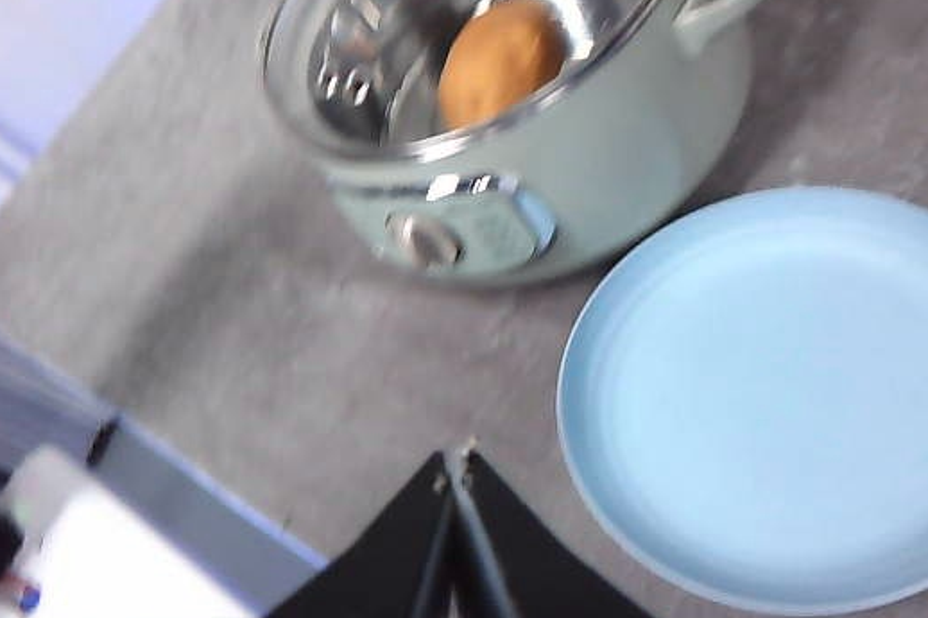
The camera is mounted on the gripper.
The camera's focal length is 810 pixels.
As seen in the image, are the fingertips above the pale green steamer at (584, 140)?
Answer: No.
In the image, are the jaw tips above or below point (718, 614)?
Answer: Above.
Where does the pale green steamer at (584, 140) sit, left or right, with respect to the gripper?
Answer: Right.
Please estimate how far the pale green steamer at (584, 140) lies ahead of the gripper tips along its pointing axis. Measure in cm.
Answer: 25.1 centimetres.
